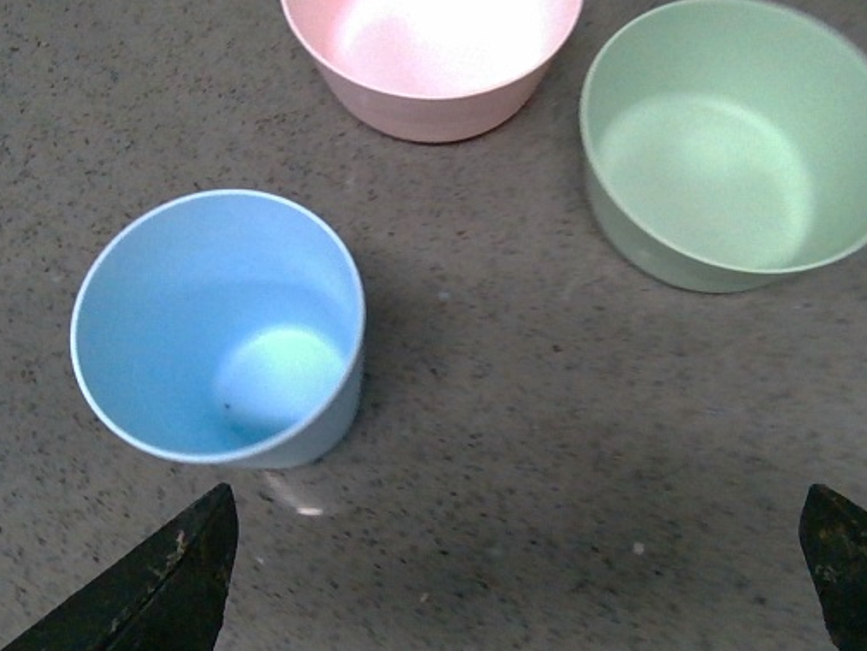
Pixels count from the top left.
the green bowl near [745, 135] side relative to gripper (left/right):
right
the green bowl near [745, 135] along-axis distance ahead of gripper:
0.223 metres
